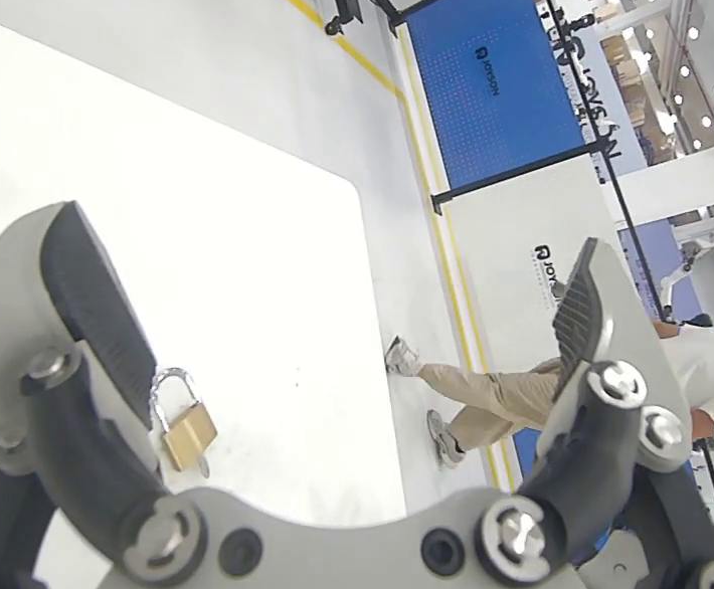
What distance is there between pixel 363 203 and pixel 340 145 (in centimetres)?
31.7

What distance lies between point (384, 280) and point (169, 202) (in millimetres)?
2050

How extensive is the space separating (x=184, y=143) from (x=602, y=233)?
296.7 centimetres

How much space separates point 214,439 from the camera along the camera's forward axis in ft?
1.418

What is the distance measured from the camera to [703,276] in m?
5.623

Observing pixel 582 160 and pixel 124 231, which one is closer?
pixel 124 231

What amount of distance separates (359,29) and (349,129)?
953 mm

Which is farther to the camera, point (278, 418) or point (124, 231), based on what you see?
point (278, 418)

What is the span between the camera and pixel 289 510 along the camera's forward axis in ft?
1.648

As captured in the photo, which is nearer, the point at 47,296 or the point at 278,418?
the point at 47,296

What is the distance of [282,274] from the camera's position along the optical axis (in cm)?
56.2

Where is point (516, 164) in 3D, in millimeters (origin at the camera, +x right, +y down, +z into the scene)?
(1070, -865, 3138)

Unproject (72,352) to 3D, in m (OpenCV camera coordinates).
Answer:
(-0.049, 0.010, 0.083)

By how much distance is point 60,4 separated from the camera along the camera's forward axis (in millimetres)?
1104

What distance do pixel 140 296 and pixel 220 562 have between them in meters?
0.363

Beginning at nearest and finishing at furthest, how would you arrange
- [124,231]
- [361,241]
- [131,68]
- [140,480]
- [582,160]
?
1. [140,480]
2. [124,231]
3. [361,241]
4. [131,68]
5. [582,160]

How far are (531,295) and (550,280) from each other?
0.150 m

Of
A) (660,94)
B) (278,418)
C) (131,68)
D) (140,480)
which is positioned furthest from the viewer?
(660,94)

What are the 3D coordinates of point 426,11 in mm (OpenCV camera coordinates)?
(542, -2160, 3413)

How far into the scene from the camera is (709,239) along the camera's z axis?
522.2 cm

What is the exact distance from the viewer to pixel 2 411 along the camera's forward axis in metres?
0.083

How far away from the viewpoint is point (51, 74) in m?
0.344

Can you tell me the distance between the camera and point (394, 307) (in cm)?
250.1
